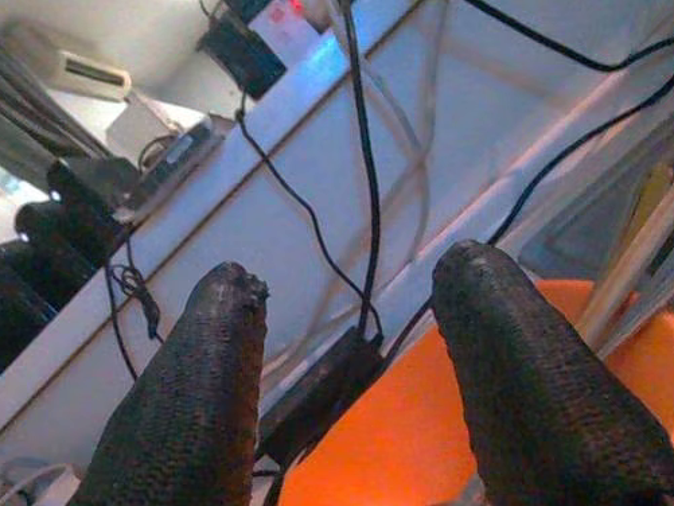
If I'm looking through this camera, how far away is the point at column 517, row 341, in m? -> 0.072 meters
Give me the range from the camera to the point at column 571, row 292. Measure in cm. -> 22.8 centimeters
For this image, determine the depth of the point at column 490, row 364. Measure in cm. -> 7.5 centimeters
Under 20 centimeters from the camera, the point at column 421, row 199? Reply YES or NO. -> NO
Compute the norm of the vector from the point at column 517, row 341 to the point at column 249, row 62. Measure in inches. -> 19.3 inches
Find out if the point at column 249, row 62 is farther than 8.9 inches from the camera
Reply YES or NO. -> YES
